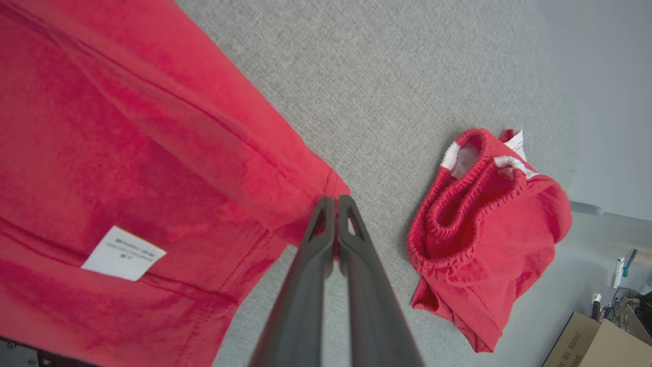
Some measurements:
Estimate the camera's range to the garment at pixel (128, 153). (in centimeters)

11.5cm

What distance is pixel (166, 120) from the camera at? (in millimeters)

108mm

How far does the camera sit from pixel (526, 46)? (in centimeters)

24.5cm

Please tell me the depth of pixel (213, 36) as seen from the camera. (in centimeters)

12.1cm

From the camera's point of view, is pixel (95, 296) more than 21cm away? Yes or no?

no

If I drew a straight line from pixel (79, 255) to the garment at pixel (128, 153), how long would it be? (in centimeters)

5.4cm

